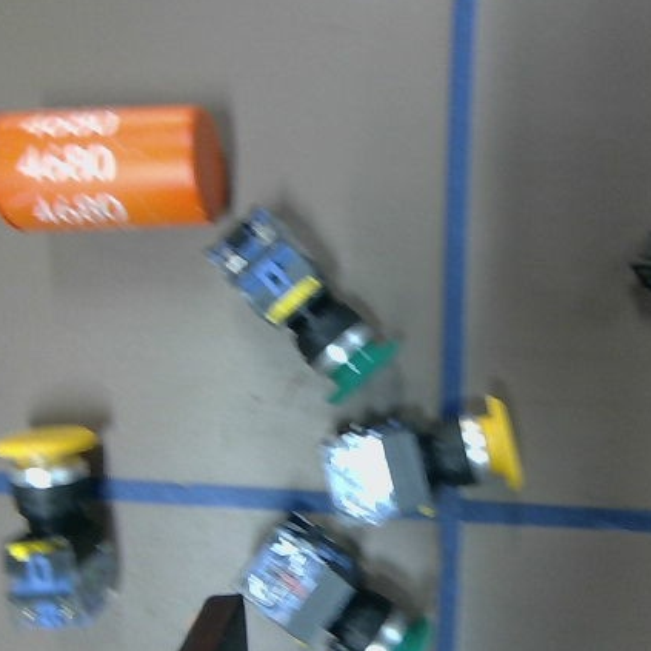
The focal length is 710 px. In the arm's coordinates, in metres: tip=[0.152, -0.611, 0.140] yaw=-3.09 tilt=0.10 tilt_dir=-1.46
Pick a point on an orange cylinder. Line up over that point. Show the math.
Orange cylinder: pixel (102, 166)
Going straight down, the gripper lands at: (438, 485)
Gap right in the picture ≈ -0.125 m
Gap up in the picture ≈ 0.129 m
Picture right, in the arm's axes = (cos(yaw), sin(yaw)) = (cos(-3.09), sin(-3.09)) = (-0.999, -0.052)
Picture up, in the arm's axes = (-sin(yaw), cos(yaw)) = (0.052, -0.999)
Move = gap right · picture right + gap up · picture up = -0.125 · (-0.999, -0.052) + 0.129 · (0.052, -0.999) = (0.132, -0.122) m
New position = tip + move = (0.152, -0.611) + (0.132, -0.122) = (0.284, -0.733) m
Length of the move = √(0.132² + (-0.122)²) = 0.180 m
Lined up already (within 0.02 m)? 0.180 ≥ 0.02, so no
